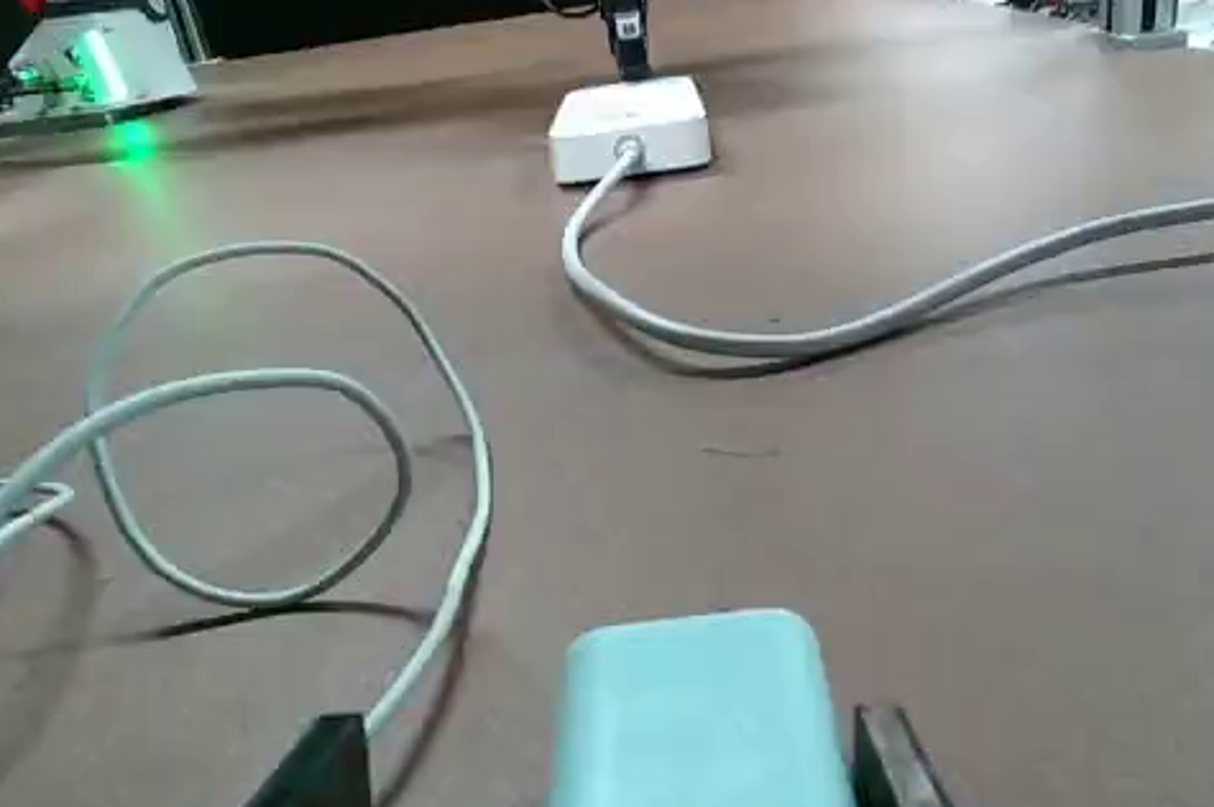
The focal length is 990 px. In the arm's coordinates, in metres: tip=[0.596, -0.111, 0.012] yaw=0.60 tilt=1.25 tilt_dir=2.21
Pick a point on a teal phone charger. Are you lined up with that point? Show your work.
Teal phone charger: pixel (699, 762)
Where the gripper would land if it went straight down: (616, 731)
Offset right in the image ≈ 0.014 m
Offset up in the image ≈ -0.022 m
Image right, in the arm's axes = (cos(yaw), sin(yaw)) = (cos(0.60), sin(0.60)) = (0.825, 0.565)
Image up, in the arm's axes = (-sin(yaw), cos(yaw)) = (-0.565, 0.825)
Move = offset right · image right + offset up · image up = 0.014 · (0.825, 0.565) + (-0.022) · (-0.565, 0.825) = (0.024, -0.010) m
Goal = tip + move = (0.596, -0.111) + (0.024, -0.010) = (0.620, -0.121) m
Length of the move = √(0.024² + (-0.010)²) = 0.026 m
Lined up (within 0.02 m)? 0.026 ≥ 0.02, so no
